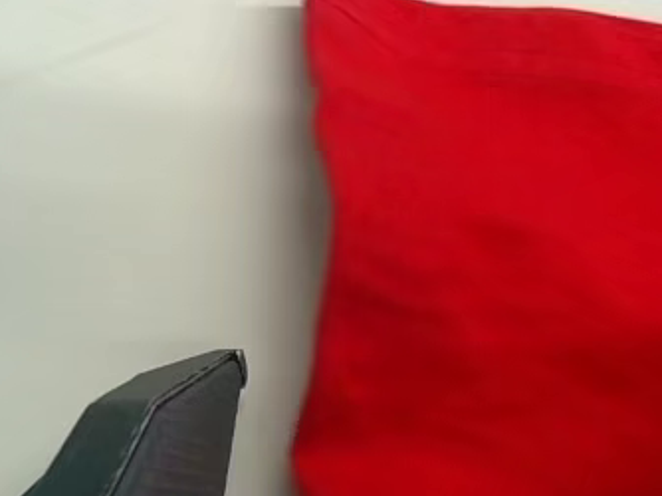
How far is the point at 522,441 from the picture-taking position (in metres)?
0.095

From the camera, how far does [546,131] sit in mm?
133

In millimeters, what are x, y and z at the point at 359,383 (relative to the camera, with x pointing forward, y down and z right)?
(100, 18, 4)

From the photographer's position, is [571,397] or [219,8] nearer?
[571,397]

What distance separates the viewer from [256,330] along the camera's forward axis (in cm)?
11.4

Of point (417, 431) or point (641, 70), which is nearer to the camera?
point (417, 431)

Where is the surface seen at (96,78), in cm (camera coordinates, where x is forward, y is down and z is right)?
(14.2, -2.9, -4.0)

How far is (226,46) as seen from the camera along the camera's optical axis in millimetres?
148

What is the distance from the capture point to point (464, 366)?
0.325 ft

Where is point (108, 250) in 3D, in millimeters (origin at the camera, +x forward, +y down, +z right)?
(120, 1, -32)

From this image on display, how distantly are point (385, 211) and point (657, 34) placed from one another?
0.079 m

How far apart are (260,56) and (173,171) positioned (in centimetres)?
3.1

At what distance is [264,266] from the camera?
0.119 m

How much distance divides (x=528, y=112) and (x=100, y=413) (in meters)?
0.095

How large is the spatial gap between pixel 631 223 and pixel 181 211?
0.228 ft

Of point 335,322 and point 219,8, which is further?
point 219,8

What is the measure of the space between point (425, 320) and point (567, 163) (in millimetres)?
43

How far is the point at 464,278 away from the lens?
104mm

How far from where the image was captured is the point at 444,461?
0.304 ft

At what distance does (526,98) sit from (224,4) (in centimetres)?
6.0

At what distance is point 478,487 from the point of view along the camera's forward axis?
9.1 centimetres
